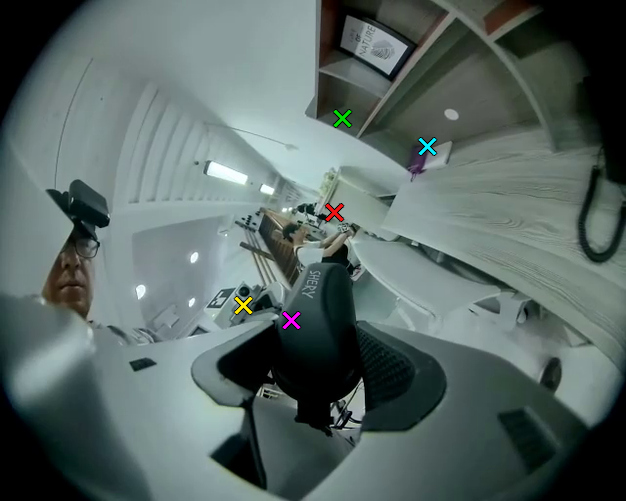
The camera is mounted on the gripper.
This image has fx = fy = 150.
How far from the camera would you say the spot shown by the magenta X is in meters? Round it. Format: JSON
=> {"value_m": 0.10}
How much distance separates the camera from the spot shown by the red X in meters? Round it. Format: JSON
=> {"value_m": 1.27}
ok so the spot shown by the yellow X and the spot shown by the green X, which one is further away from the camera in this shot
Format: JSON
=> {"value": "spot shown by the green X"}
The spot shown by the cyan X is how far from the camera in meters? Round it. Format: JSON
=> {"value_m": 0.52}
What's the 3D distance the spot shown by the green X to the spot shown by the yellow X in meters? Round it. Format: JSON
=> {"value_m": 0.83}
